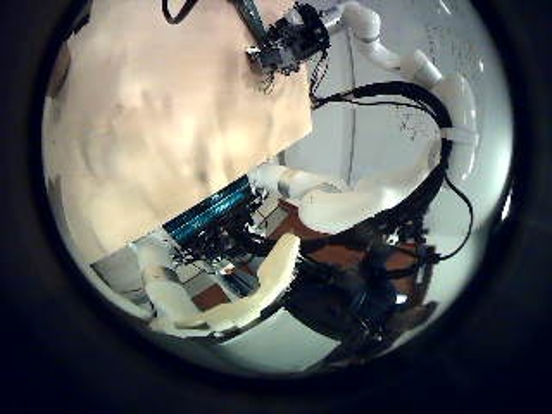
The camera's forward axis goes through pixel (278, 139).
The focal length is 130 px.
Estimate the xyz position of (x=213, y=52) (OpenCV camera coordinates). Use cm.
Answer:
(-15.9, -21.3, 26.1)

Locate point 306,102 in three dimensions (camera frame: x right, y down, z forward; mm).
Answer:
(142, -187, 637)

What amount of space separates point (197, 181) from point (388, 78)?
116.2 cm

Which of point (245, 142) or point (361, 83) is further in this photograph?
point (361, 83)

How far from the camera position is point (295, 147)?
1.457 meters

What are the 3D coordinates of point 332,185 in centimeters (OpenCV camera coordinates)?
(14.2, 12.0, 31.7)

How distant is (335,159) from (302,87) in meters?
0.873

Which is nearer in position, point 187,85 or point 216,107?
point 187,85

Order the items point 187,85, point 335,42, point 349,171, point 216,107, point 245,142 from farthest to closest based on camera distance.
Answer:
point 349,171 → point 335,42 → point 245,142 → point 216,107 → point 187,85

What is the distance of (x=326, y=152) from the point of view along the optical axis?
1241mm

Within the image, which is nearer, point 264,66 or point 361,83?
point 264,66

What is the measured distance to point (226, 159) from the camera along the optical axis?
33.8 centimetres

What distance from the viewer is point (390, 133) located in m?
0.797

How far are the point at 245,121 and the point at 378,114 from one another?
3.188ft

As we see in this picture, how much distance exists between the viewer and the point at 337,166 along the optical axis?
121.5 centimetres

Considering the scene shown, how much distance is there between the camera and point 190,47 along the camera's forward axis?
216mm

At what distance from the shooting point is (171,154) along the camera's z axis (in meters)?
0.227

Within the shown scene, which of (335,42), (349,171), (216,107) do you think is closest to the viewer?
(216,107)

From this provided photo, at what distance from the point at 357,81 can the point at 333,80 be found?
0.194m

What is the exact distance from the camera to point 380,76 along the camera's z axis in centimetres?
70.5

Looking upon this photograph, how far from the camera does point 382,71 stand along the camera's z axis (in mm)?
682

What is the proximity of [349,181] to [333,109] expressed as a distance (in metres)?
0.725

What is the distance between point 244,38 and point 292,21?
147 mm
